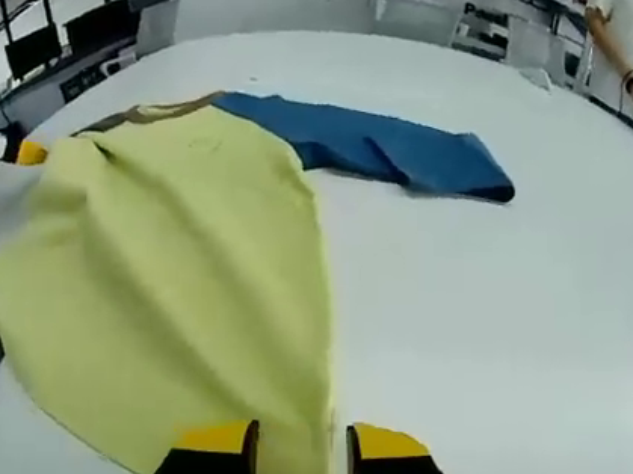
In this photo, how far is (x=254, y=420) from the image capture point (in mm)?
111

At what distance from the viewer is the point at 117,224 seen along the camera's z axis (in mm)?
197

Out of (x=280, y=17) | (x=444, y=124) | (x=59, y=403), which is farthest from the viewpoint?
(x=280, y=17)

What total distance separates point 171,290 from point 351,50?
64.9 centimetres

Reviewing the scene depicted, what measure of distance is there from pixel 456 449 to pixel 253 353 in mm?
105

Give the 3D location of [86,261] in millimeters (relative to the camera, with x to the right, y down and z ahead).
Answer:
(-154, 12, 175)

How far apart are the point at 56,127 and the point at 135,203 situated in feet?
1.341

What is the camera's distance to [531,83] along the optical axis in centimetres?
64.2

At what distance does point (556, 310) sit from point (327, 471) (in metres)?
0.169

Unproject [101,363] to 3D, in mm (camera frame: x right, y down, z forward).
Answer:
(-112, 63, 129)

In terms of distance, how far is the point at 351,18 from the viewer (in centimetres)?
205.8

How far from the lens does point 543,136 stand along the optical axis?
35.9 centimetres

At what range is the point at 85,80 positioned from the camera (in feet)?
4.980

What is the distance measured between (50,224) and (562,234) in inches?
16.56

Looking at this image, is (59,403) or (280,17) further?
(280,17)

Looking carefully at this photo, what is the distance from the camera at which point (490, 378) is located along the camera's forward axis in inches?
5.13

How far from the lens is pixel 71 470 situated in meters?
0.086

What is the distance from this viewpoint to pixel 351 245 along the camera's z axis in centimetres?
19.2

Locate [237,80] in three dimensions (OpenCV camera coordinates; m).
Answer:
(-0.114, -0.243, 0.436)

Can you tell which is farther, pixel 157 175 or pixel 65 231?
pixel 157 175

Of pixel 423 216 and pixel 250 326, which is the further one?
pixel 423 216

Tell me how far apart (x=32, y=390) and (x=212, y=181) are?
0.194 metres

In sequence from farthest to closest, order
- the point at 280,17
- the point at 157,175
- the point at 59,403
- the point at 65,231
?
the point at 280,17, the point at 157,175, the point at 65,231, the point at 59,403
